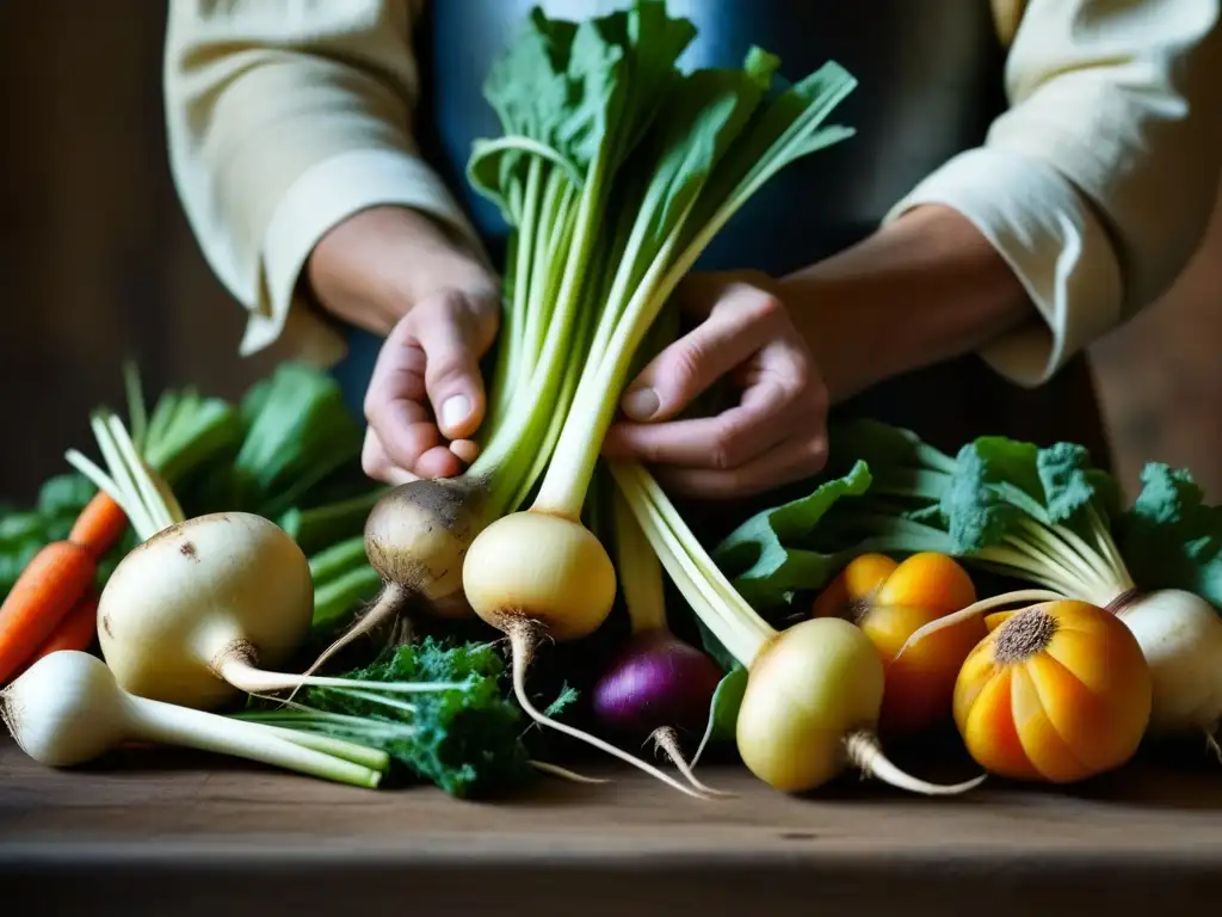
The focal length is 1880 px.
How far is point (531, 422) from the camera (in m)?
1.049
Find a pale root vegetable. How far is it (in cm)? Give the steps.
Position in the image: (622, 266)
Endpoints: (524, 707), (690, 22)
Size in the image = sqrt((690 - 524)^2 + (707 - 22)^2) = 705 px
True size ≈ 41.4 cm
Distance = focal length * true size / size in the image = 1880 * 41.4 / 705 = 110.4 cm
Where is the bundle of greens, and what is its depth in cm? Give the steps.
Position in the image: (427, 720)
Endpoints: (240, 713), (536, 734)
Size in the image = sqrt((536 - 240)^2 + (734 - 713)^2) = 297 px
True size ≈ 14.0 cm
Distance = focal length * true size / size in the image = 1880 * 14.0 / 297 = 88.6 cm
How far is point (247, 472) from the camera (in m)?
1.244
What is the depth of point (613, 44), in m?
1.114
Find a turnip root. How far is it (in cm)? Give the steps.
Position in the image: (204, 597)
Endpoints: (72, 457), (409, 693)
Size in the image = sqrt((409 - 72)^2 + (693 - 457)^2) = 411 px
True size ≈ 20.9 cm
Distance = focal length * true size / size in the image = 1880 * 20.9 / 411 = 95.6 cm
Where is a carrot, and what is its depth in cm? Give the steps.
Position in the image: (72, 628)
Endpoints: (28, 665), (97, 605)
Size in the image = sqrt((97 - 28)^2 + (665 - 605)^2) = 91 px
True size ≈ 5.4 cm
Distance = focal length * true size / size in the image = 1880 * 5.4 / 91 = 111.6 cm
